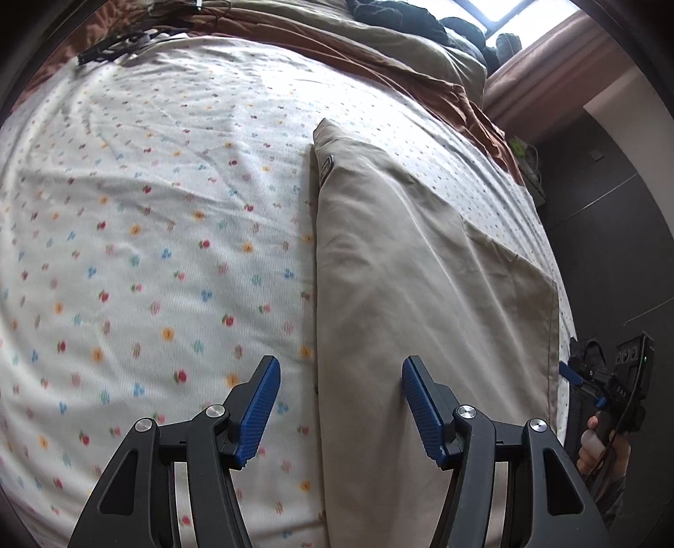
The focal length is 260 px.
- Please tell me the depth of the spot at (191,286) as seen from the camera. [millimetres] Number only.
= 143
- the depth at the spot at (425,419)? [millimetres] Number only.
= 85
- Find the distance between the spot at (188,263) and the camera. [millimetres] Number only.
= 147
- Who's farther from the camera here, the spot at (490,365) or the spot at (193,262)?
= spot at (490,365)
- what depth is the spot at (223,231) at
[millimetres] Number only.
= 167
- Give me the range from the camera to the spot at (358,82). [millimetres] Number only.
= 363
